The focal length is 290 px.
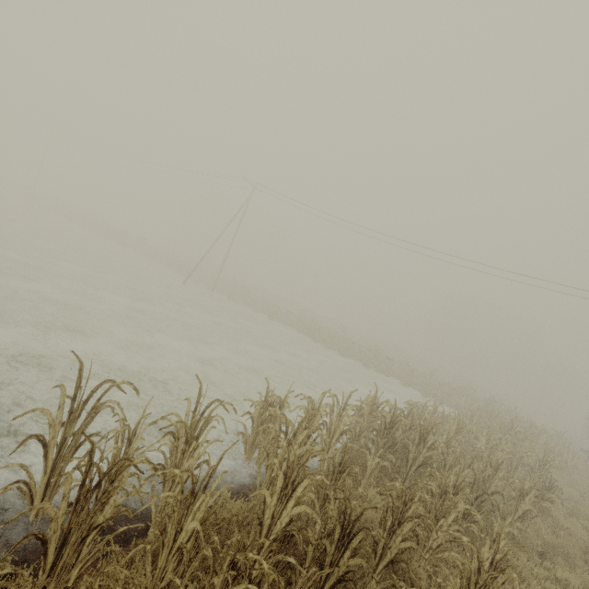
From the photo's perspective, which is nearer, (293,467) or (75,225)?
(293,467)

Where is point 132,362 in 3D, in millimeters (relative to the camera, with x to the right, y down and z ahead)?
(-5000, 2094, 9117)

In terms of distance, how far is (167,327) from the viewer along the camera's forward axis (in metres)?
14.3

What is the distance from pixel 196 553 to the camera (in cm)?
321

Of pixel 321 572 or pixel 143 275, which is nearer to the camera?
pixel 321 572

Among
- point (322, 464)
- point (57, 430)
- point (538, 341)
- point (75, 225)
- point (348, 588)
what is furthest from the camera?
point (538, 341)

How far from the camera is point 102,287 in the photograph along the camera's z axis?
16.1m

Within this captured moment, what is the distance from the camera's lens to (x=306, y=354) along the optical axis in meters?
22.9

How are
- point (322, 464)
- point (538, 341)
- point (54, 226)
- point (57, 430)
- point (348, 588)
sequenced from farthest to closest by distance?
1. point (538, 341)
2. point (54, 226)
3. point (322, 464)
4. point (348, 588)
5. point (57, 430)

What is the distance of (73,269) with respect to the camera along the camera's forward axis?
17281 millimetres

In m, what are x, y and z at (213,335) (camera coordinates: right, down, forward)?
(-4.64, 2.33, 16.77)

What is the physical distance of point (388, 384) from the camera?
2531 centimetres

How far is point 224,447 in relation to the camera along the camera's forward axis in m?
6.46

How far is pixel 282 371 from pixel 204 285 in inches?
837

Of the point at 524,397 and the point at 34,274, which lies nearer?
the point at 34,274

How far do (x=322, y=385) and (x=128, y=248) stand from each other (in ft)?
110

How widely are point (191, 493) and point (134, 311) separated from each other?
1342 centimetres

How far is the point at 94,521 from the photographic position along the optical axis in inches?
116
